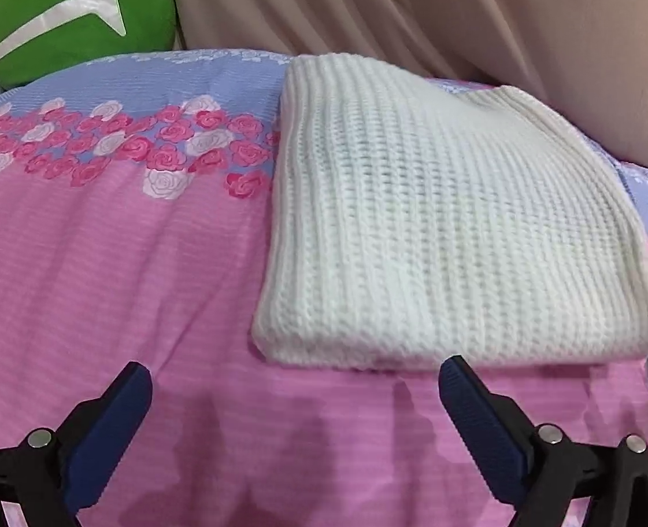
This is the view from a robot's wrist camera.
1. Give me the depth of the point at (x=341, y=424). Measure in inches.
4.6 in
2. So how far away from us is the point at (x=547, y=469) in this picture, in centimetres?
5.4 cm
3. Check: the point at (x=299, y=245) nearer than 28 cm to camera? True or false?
true
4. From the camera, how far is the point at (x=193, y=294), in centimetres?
14.3 cm
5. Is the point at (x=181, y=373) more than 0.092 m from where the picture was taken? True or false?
true
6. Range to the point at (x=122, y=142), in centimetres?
21.3 cm
